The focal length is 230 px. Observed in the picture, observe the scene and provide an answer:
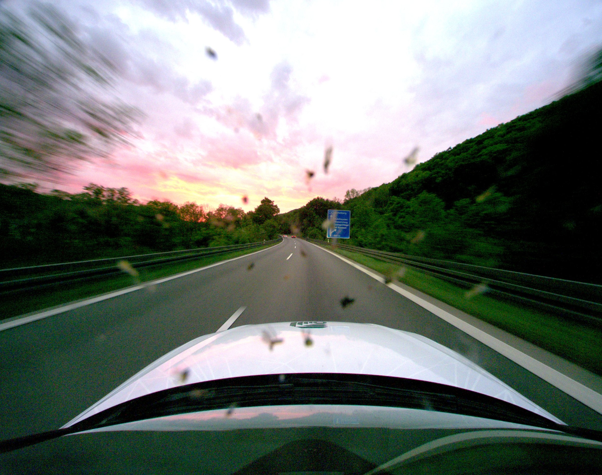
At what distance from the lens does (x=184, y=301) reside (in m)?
5.59

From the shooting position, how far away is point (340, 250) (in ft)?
73.0

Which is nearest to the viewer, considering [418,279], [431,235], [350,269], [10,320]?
[10,320]

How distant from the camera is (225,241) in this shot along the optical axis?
35351 millimetres

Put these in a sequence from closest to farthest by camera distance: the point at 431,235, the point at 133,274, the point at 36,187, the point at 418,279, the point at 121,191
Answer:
the point at 418,279, the point at 133,274, the point at 36,187, the point at 431,235, the point at 121,191

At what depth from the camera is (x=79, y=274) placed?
609 centimetres

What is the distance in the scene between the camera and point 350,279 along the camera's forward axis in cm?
824

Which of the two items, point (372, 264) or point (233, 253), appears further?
point (233, 253)

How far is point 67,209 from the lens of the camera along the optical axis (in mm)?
58842

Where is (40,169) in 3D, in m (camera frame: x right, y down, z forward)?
(-11.31, -2.82, 9.63)

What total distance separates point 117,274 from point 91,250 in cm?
704

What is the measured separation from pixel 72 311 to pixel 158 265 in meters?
4.68

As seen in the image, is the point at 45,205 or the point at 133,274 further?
the point at 45,205

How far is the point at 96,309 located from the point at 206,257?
9803mm

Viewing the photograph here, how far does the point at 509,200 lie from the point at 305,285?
10119 mm

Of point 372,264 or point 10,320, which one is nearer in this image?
point 10,320

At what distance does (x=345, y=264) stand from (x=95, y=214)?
8336cm

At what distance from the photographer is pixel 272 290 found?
257 inches

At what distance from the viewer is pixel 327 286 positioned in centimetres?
706

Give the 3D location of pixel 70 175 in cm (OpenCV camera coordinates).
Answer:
(-1112, -282, 1067)

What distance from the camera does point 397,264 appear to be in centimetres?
963

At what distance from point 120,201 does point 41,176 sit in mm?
76409

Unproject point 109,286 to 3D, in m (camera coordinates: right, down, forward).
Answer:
(-6.05, 1.52, 6.97)
